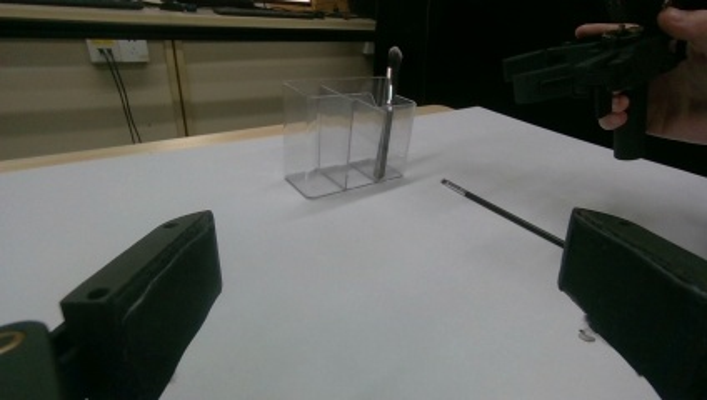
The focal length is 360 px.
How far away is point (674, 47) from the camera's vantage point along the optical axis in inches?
10.45

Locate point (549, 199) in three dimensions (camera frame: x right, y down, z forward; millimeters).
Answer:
(216, -2, 398)

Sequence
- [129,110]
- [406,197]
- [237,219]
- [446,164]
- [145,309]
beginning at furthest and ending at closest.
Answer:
[129,110], [446,164], [406,197], [237,219], [145,309]

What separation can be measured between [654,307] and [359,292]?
0.193m

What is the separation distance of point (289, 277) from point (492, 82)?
1.136 meters

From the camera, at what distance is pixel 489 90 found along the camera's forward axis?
1192 mm

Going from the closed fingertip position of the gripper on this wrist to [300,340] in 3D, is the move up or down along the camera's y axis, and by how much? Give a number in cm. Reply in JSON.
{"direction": "down", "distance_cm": 7.4}

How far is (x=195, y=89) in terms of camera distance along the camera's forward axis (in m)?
1.458

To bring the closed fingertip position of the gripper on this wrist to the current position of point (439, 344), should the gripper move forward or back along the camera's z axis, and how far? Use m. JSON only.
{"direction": "forward", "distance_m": 0.102}

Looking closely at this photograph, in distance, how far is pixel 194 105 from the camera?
4.861 feet

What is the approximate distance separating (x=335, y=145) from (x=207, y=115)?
137.7 cm

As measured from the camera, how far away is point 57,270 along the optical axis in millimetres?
241

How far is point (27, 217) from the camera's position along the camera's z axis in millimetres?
289

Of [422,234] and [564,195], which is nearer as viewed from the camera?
[422,234]

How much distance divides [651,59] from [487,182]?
7.44 inches

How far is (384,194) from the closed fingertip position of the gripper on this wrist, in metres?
0.263

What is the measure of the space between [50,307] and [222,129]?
4.901ft

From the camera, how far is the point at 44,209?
0.301 m

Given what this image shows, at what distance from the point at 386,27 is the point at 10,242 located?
4.727ft

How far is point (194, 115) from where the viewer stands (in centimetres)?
149.9

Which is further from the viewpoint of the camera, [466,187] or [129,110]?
[129,110]

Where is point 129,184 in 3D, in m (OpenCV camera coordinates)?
(-0.218, -0.016, 0.349)

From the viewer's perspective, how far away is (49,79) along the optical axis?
115.2 centimetres

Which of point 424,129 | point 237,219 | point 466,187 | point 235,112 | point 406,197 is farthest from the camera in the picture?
point 235,112

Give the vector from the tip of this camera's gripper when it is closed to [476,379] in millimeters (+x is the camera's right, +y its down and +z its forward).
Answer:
(57, 90, 83)

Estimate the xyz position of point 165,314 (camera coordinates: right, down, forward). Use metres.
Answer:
(-0.035, 0.021, 0.067)

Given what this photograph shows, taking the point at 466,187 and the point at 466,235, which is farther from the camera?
the point at 466,187
